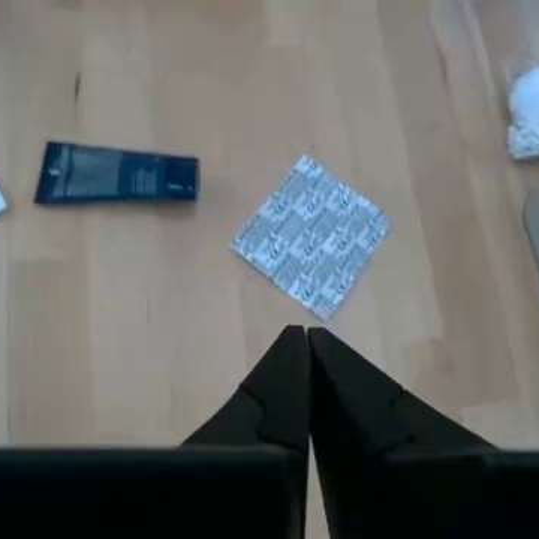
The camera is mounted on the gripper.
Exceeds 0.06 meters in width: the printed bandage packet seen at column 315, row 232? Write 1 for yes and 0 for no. 1
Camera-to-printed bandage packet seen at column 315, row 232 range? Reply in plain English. Seen from the camera, the printed bandage packet seen at column 315, row 232 lies at a depth of 0.339 meters.
